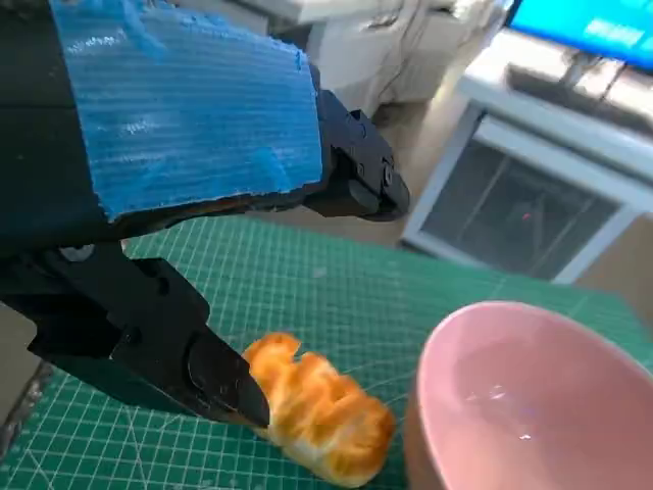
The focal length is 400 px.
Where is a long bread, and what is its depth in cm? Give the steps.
Location: (321, 421)
Edges: (282, 451), (340, 372)
Span in the image = sqrt((340 - 282)^2 + (451 - 372)^2) = 98 px
Physical span ≈ 6.2 cm
Depth = focal length * physical span / span in the image = 400 * 6.2 / 98 = 25.3 cm
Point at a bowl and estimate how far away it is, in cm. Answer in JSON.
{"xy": [531, 399], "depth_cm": 30.5}
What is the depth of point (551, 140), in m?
0.960
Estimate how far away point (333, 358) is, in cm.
32.9
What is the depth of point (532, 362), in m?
0.302
